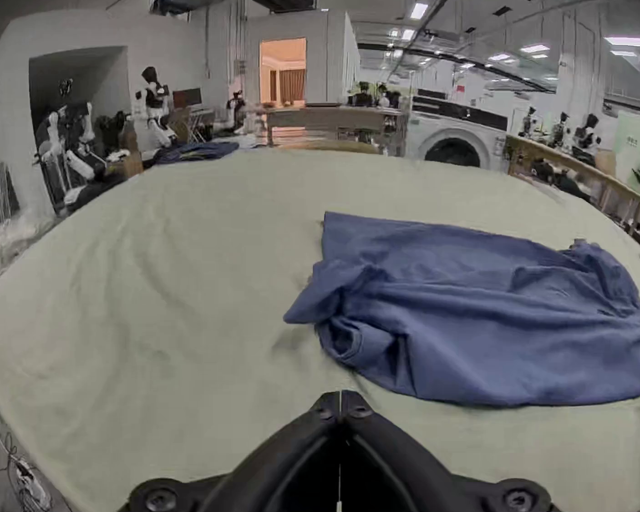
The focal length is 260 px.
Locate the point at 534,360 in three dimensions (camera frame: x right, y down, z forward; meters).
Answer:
(0.208, 0.098, 0.180)

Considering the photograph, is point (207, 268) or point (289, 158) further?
point (289, 158)

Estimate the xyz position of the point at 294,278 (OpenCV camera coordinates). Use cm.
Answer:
(-2.9, 2.6, 30.0)

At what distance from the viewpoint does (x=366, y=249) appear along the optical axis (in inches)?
12.72

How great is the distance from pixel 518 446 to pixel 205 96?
22.281 feet

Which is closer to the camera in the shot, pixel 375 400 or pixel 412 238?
pixel 375 400

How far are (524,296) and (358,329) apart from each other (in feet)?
0.755

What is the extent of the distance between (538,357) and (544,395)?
0.045m

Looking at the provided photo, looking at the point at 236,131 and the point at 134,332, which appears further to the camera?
the point at 236,131

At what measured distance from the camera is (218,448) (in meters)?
0.140

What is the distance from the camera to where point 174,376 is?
186mm

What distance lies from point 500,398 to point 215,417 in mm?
228

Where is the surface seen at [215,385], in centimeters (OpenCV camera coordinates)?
(-8.6, 10.3, 18.3)

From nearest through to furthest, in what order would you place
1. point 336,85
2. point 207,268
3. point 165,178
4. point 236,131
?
1. point 207,268
2. point 165,178
3. point 236,131
4. point 336,85

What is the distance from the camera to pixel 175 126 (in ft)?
11.938

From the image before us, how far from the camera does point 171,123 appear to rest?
11.674 ft

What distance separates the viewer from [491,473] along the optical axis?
0.364 feet

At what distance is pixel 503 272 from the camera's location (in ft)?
0.869

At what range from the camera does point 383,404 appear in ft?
0.562

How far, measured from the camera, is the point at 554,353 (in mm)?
182

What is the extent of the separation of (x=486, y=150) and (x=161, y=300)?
5.368 ft

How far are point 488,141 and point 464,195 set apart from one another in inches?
38.88

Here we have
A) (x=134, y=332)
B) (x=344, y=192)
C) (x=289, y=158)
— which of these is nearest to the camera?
(x=134, y=332)
